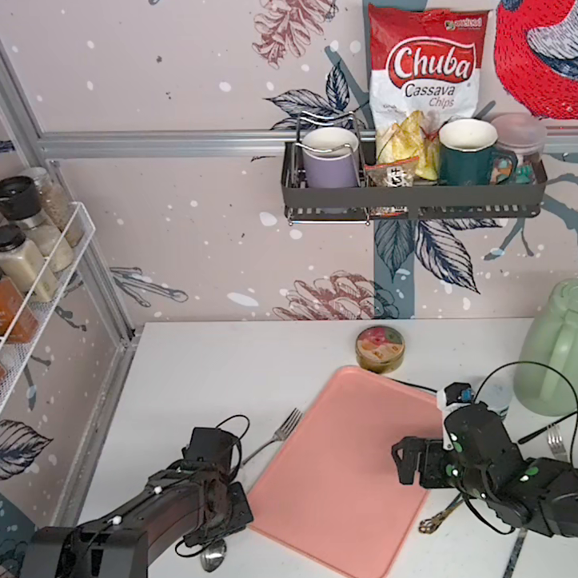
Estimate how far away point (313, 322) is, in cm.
126.5
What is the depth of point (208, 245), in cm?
113.7
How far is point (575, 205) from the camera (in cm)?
110.4
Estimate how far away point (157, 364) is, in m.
1.200
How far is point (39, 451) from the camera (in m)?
0.982
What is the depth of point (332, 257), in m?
1.174
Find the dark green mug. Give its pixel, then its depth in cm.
(470, 152), 80.9 cm
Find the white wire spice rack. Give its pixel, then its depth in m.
(86, 221), 0.935 m
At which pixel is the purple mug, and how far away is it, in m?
(330, 157), 0.821 m
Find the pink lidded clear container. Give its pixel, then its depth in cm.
(527, 141), 85.1 cm
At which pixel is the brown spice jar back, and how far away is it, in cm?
(54, 201), 86.3 cm
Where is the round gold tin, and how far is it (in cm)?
(380, 348), 115.2 cm
